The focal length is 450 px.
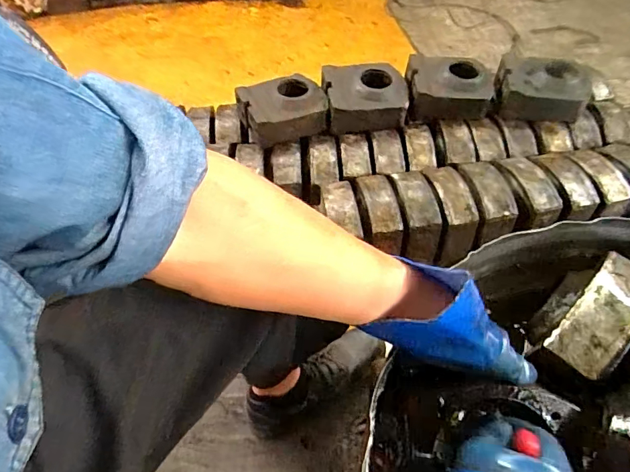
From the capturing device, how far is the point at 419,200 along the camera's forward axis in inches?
35.19

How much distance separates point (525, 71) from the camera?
1.04m

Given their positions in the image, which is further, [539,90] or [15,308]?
[539,90]

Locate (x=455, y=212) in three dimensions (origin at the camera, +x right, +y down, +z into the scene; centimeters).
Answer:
(27.8, -4.7, 88.8)

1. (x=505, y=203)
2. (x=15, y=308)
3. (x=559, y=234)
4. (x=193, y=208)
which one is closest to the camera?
(x=15, y=308)

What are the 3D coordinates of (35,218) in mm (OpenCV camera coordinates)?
(-132, -8, 212)

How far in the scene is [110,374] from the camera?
34.0 cm

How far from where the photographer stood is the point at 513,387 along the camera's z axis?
0.43 metres

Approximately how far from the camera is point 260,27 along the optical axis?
1867mm

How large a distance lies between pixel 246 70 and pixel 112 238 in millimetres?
1508

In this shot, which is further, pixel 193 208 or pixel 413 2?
pixel 413 2

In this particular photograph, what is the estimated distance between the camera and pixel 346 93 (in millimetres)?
1034

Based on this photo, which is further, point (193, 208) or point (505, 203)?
point (505, 203)

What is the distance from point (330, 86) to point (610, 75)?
108.9cm

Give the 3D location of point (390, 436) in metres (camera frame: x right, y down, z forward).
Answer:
(0.075, 0.200, 0.447)

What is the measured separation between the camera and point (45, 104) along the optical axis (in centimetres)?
21.5

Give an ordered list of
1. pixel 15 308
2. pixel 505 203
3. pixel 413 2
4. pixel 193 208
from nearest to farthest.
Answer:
pixel 15 308, pixel 193 208, pixel 505 203, pixel 413 2

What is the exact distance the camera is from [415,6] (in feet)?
6.54

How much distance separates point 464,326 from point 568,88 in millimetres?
864

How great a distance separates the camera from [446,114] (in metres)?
1.09

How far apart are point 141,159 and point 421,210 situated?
0.72m

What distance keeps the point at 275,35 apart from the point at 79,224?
1721 mm

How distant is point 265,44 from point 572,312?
1.53m
